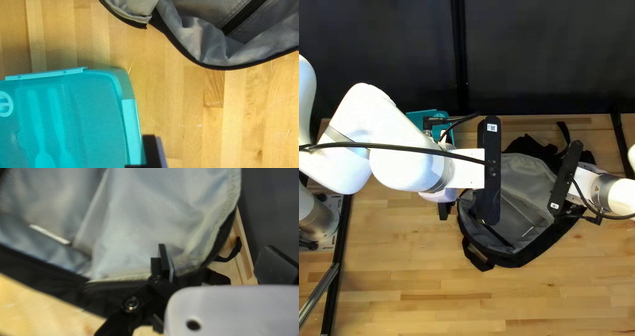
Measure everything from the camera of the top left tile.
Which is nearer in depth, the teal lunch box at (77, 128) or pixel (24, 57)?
The teal lunch box at (77, 128)
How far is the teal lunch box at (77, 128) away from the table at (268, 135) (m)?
0.263 m
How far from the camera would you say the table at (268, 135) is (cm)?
53.0 cm
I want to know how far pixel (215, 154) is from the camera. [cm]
55.6 cm
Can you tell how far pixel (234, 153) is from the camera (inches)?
21.6 in
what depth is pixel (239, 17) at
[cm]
49.5 cm
